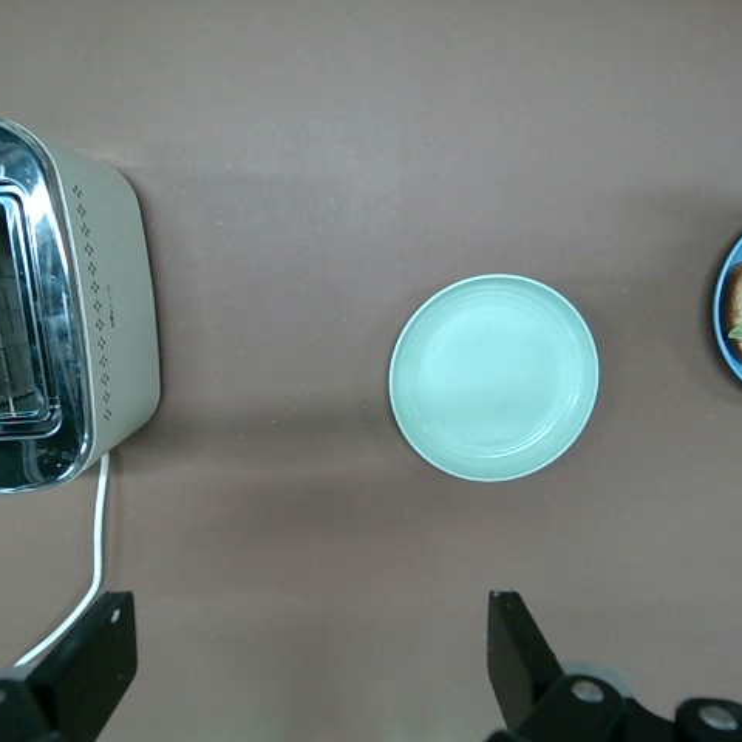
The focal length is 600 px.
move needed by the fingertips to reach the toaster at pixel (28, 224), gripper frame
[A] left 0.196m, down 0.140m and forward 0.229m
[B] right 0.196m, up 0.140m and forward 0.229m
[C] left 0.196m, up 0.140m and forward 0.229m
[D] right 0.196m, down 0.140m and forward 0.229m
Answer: [C] left 0.196m, up 0.140m and forward 0.229m
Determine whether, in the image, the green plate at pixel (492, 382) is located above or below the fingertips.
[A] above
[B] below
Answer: [A] above
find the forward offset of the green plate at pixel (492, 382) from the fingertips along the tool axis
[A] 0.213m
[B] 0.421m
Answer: [B] 0.421m
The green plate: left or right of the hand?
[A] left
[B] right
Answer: [B] right
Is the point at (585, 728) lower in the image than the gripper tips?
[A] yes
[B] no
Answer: [A] yes
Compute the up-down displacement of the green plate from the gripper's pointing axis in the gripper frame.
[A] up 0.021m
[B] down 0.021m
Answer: [A] up 0.021m
